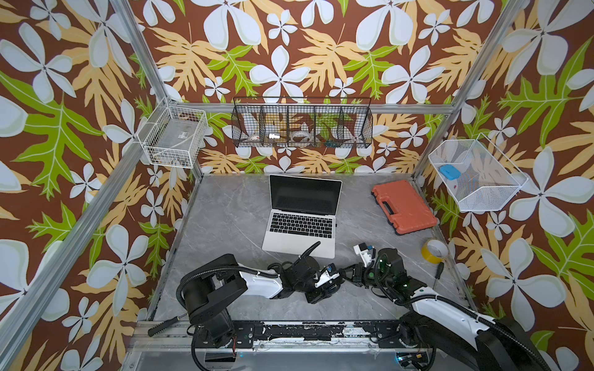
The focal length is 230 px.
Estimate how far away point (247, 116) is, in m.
0.955
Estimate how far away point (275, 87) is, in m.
0.889
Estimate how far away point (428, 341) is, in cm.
61.0
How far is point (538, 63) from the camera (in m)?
0.626
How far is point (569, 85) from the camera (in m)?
0.553
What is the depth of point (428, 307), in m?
0.567
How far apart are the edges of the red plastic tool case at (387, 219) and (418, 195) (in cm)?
21.7
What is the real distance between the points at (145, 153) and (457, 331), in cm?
101.3
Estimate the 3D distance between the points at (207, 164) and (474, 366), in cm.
125.5
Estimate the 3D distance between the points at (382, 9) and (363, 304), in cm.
97.9
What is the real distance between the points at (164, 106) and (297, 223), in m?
0.726
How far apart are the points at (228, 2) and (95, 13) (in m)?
0.360
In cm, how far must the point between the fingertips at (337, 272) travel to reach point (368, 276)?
12.2
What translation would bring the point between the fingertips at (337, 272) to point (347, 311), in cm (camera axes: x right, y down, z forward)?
3.6, 13.7, -0.3
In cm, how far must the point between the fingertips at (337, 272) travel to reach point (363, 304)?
15.3
